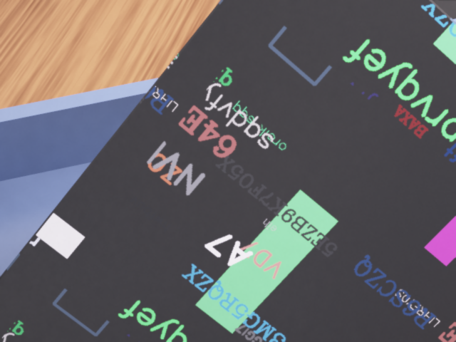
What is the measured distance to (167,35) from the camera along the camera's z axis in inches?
21.64

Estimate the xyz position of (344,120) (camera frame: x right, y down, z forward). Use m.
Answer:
(0.042, -0.018, 0.212)

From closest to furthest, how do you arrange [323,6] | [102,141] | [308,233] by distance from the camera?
[323,6] < [308,233] < [102,141]

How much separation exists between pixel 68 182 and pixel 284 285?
11.20 inches

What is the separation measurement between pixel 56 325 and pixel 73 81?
32.9 cm

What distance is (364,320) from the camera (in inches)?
9.07

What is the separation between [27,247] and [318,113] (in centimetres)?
12.3

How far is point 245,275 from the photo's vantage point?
22.8 cm

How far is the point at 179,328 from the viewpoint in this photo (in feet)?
0.769

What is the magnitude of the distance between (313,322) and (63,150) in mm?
286

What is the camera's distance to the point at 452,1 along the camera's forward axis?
21.37 inches

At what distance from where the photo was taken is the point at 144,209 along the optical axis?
0.223 m

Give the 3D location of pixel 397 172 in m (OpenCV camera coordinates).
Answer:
(0.062, 0.000, 0.215)

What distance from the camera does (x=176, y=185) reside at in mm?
220

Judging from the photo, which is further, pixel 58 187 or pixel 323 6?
pixel 58 187

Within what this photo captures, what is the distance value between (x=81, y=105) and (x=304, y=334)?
25.2 centimetres

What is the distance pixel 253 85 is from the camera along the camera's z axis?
21.0cm

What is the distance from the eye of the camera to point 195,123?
0.702ft

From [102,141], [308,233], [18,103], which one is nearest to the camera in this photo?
[308,233]

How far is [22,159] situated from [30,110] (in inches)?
2.12

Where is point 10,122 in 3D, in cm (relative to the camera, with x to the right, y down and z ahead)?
(-15.3, -3.4, 41.4)

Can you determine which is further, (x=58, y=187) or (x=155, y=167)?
(x=58, y=187)

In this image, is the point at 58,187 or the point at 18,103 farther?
the point at 18,103
